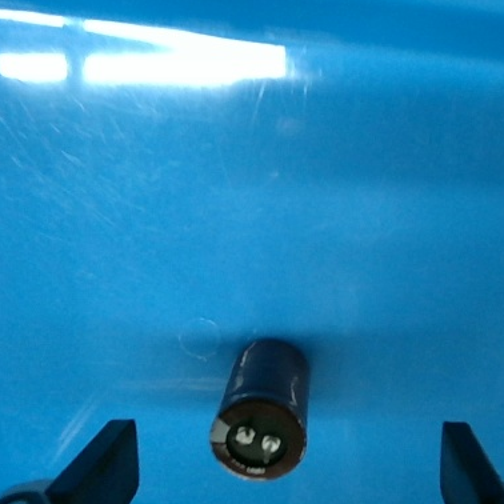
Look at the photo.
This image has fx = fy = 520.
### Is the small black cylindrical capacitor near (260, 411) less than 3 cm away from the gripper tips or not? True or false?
true

